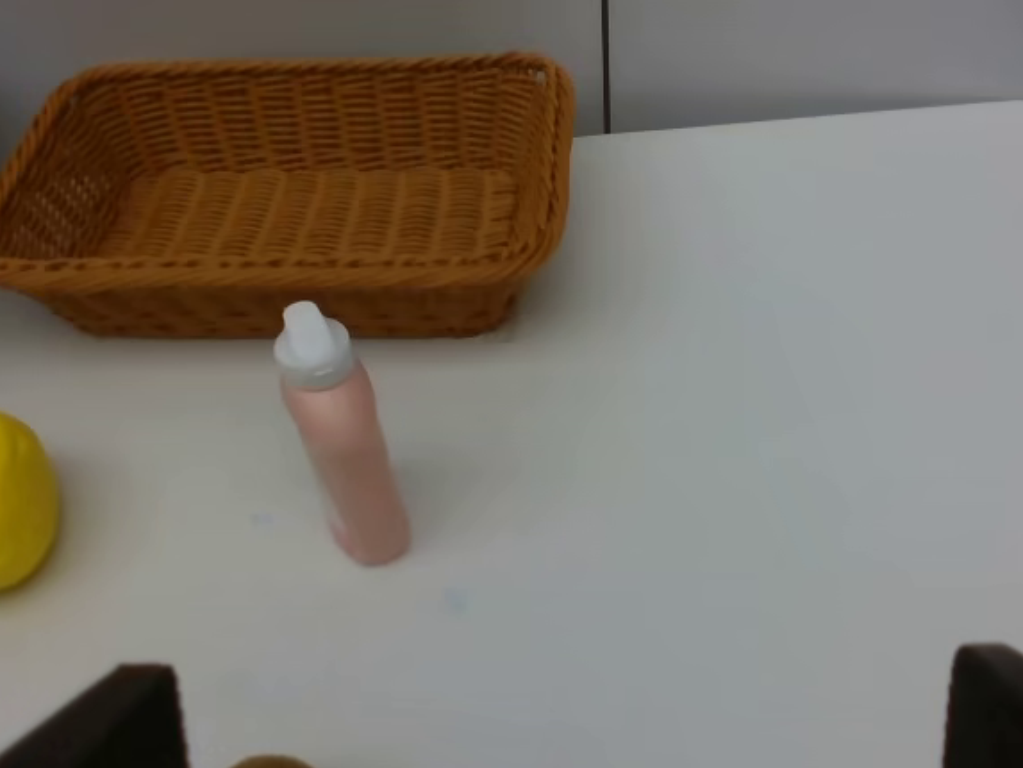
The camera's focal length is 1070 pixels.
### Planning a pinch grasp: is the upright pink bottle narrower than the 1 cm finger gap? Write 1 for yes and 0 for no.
0

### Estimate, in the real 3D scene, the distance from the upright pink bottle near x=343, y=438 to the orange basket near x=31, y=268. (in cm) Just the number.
22.7

